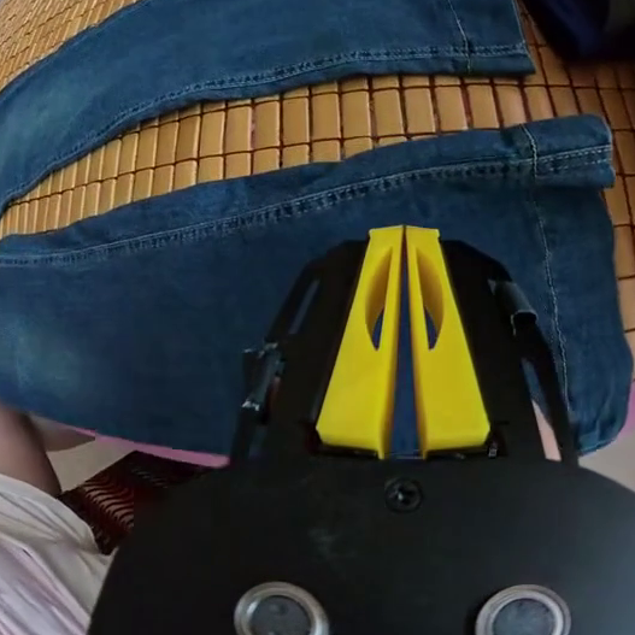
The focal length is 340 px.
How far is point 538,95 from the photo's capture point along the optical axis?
0.191 metres

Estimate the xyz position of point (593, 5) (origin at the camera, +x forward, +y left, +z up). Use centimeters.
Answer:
(12.5, -21.1, 24.3)

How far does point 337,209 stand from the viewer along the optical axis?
0.759ft

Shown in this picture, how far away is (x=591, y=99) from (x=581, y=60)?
4.1 centimetres

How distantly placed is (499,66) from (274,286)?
250 millimetres

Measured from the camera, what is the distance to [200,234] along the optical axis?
26.8 centimetres

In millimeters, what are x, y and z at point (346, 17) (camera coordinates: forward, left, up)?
(218, -9, 256)

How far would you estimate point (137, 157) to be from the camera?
29.3cm

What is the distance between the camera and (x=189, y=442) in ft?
0.985

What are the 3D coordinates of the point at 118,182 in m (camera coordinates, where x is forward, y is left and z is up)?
(0.302, 0.207, 0.119)

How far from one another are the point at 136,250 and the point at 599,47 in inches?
17.16

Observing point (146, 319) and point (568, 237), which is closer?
point (568, 237)

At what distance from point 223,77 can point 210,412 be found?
0.286 meters

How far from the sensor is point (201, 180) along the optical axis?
27.2 cm

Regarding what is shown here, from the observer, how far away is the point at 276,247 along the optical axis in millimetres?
251

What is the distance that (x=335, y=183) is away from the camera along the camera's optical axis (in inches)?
8.99

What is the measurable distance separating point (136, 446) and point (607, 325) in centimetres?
46.1

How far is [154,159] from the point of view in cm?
28.9

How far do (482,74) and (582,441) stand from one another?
312 millimetres
